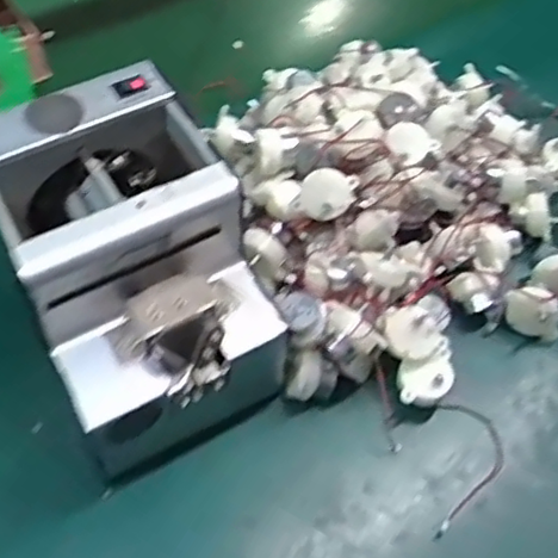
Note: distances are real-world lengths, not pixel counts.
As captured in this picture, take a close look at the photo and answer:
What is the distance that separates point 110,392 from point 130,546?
0.123 m

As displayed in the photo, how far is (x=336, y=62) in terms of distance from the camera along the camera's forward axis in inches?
23.33

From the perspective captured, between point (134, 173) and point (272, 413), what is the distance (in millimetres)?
175

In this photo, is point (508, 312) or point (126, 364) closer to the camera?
point (126, 364)

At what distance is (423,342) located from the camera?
480 mm

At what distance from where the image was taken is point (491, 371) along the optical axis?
52.0 cm

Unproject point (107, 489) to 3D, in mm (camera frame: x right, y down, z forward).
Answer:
(-104, 126, 467)

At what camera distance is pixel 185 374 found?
0.416 m

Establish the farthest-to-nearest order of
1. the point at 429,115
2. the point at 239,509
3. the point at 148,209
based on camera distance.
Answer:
1. the point at 429,115
2. the point at 239,509
3. the point at 148,209

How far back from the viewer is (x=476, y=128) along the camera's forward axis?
22.88 inches

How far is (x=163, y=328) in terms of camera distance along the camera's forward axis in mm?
406

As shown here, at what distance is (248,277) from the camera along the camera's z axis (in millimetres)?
448

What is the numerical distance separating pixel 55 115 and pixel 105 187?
2.13 inches

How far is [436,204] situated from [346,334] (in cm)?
14.1

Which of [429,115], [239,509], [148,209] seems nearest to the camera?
[148,209]

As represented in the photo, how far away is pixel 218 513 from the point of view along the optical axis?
1.570 ft

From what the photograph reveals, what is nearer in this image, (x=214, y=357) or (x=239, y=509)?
(x=214, y=357)

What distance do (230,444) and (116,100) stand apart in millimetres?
221

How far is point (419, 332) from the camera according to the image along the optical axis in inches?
18.93

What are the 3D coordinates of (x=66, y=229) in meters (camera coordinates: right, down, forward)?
(-0.108, -0.025, 0.376)

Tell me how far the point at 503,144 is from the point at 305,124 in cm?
15.4

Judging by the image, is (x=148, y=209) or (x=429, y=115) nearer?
(x=148, y=209)

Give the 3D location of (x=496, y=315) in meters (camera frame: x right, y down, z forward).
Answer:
(0.146, 0.023, 0.529)
